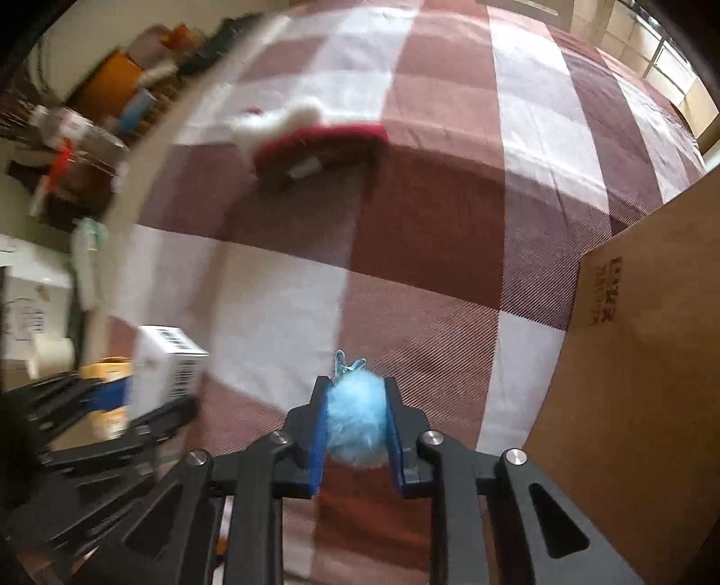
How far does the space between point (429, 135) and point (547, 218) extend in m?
0.113

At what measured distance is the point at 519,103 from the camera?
172 millimetres

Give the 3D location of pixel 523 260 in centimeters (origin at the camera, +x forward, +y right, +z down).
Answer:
(16.2, 11.3, -3.3)

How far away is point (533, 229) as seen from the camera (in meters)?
0.163

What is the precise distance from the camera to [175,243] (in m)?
0.203

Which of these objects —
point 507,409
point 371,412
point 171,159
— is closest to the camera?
point 371,412

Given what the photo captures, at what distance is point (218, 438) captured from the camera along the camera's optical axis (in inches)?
6.81

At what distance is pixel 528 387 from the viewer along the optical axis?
150 mm

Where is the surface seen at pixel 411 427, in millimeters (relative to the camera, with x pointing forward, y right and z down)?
(87, 18, 41)

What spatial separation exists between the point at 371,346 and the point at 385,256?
5.8 cm

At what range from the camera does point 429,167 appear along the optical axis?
0.587ft

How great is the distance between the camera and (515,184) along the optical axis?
16.9cm

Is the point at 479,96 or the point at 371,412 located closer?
the point at 371,412

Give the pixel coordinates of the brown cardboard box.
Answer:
(630, 360)

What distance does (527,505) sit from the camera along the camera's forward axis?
0.154 ft

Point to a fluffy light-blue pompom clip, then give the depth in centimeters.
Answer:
(356,421), 10.5 centimeters

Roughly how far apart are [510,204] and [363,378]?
15.9cm

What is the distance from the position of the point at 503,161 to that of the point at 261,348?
227 mm
